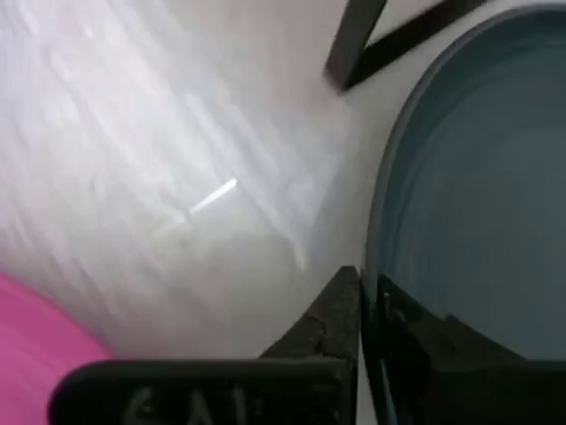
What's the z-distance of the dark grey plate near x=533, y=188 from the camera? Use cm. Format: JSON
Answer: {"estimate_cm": 13.2}
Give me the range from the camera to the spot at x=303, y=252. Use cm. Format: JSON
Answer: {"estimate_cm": 12.4}
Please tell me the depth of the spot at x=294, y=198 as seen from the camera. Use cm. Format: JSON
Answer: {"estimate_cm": 12.6}
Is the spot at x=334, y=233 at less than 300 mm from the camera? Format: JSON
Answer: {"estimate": true}
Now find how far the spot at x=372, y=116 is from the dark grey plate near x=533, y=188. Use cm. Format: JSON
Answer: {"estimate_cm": 6.6}
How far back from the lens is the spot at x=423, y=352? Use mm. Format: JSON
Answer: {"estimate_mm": 59}
